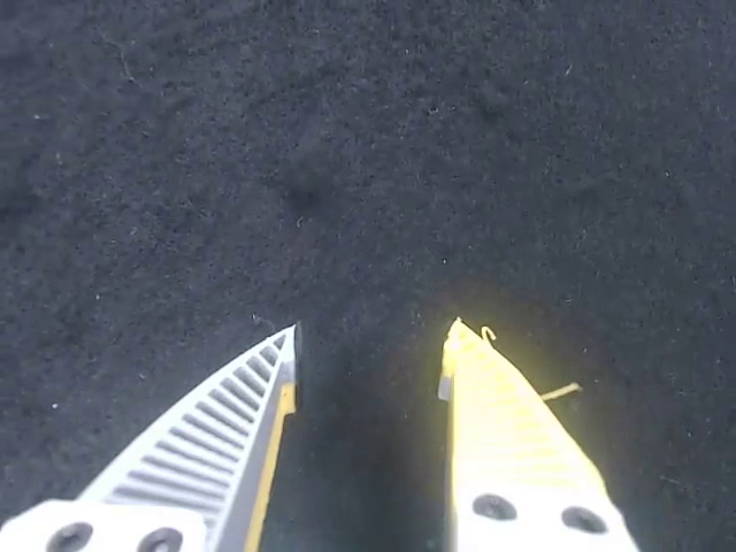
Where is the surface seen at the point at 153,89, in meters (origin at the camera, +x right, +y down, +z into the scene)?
(-0.060, -0.053, 0.157)

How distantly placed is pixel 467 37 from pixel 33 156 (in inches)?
5.70

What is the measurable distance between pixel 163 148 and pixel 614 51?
0.17 m

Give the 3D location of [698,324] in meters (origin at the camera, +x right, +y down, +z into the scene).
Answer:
(0.127, 0.021, 0.194)

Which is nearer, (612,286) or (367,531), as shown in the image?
(367,531)

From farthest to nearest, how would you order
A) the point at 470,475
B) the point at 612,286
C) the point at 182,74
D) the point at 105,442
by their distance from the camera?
the point at 612,286
the point at 182,74
the point at 105,442
the point at 470,475

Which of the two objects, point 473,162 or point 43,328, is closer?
point 43,328

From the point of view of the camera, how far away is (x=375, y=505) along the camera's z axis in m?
0.15

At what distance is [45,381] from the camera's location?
0.454ft

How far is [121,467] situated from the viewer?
82 mm

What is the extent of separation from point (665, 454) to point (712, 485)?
2.3cm

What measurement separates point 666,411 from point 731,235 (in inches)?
2.99

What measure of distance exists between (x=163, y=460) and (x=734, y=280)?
21.3cm

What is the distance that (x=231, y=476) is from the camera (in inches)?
3.22

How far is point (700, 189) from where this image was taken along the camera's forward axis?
204 millimetres

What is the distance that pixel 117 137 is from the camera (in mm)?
152

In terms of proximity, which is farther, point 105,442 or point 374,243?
point 374,243

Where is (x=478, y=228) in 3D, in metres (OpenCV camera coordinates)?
(0.042, -0.013, 0.176)

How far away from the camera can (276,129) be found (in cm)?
16.4

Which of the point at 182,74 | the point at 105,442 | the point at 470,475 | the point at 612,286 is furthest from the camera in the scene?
the point at 612,286

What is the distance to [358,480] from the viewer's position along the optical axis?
154mm

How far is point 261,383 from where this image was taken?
0.345 feet

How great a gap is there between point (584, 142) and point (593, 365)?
80mm
